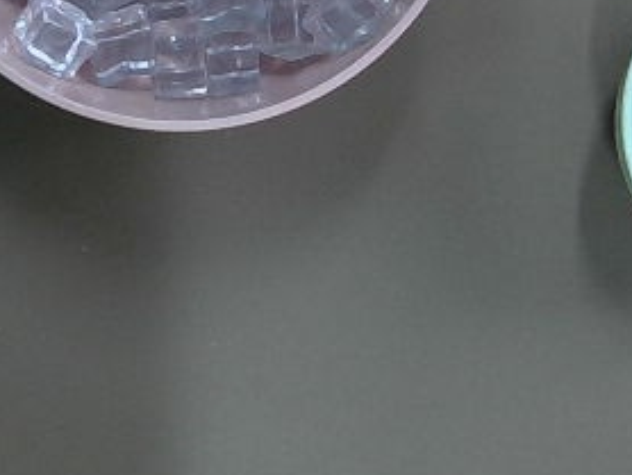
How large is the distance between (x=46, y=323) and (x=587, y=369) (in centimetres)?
22.5

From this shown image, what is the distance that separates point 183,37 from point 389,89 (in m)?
0.10

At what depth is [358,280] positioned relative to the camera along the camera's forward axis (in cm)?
44.1

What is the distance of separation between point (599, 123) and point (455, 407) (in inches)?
5.20

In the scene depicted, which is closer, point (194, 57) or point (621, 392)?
point (194, 57)

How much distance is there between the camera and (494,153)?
44.2 cm

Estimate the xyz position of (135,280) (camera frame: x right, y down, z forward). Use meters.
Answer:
(-0.075, 0.018, 0.437)

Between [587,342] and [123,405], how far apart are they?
0.635 feet

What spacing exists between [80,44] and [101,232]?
93 mm

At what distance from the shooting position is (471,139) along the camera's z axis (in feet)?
1.45

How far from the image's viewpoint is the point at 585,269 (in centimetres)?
44.6

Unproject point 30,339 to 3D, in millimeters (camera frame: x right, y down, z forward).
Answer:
(-119, 43, 435)

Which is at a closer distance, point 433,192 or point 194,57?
point 194,57

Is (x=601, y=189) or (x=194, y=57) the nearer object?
(x=194, y=57)

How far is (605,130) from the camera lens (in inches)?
17.50

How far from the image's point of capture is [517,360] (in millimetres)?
446

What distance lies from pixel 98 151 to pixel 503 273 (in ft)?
0.58

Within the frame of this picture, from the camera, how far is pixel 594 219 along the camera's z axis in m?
0.45

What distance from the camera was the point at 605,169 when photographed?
445mm

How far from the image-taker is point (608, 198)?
44.5cm

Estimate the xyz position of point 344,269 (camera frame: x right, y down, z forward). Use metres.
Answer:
(0.012, 0.013, 0.441)
